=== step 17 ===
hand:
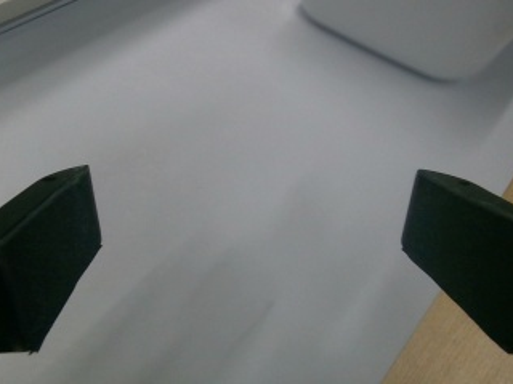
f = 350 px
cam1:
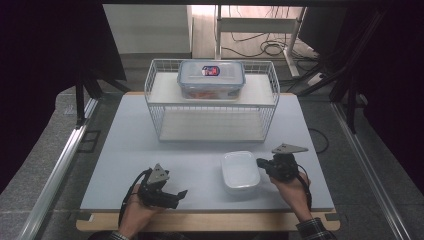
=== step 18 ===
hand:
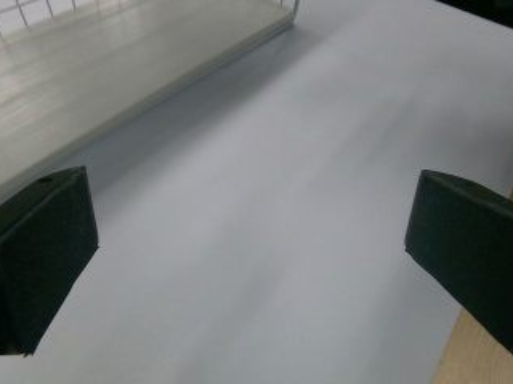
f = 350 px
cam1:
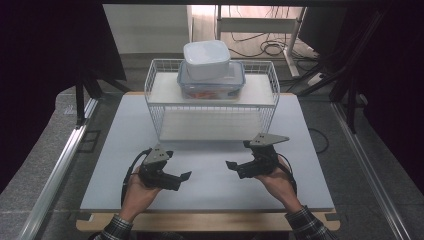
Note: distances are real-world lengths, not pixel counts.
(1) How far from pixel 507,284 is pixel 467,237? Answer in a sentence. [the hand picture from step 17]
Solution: A straight line from pixel 467,237 to pixel 507,284 would be 1.2 centimetres long.
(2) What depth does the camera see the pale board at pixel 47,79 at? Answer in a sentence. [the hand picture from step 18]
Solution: Along the camera's viewing axis, the pale board at pixel 47,79 is 25.9 centimetres out.
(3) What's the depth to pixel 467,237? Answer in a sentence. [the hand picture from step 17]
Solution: The depth of pixel 467,237 is 7.9 centimetres.
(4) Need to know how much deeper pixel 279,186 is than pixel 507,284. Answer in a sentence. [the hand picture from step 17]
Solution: The additional distance from the camera to pixel 279,186, beyond pixel 507,284, is 8.8 centimetres.
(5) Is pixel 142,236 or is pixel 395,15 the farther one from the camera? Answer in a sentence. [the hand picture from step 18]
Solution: Measured from the camera, the farther of pixel 142,236 and pixel 395,15 is pixel 395,15.
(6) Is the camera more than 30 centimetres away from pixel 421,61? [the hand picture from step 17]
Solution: no
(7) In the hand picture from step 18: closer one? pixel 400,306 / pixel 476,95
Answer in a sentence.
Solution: Between pixel 400,306 and pixel 476,95, the one closer to the camera is pixel 400,306.
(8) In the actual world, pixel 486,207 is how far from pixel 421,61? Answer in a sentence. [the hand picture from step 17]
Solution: The direct distance between pixel 486,207 and pixel 421,61 works out to 15.8 centimetres.
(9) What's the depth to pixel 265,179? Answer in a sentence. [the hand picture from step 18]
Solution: The z-distance from the camera to pixel 265,179 is 24.7 centimetres.
